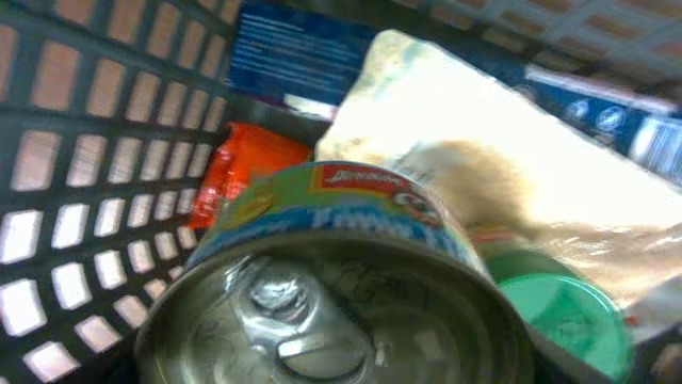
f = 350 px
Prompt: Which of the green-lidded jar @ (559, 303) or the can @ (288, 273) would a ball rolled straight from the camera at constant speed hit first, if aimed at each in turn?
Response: the can

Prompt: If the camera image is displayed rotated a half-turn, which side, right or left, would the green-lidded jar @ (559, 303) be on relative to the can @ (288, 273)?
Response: left

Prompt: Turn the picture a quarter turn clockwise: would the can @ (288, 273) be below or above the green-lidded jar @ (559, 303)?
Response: above

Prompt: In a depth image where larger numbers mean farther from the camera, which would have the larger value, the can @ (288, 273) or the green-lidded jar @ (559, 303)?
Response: the green-lidded jar

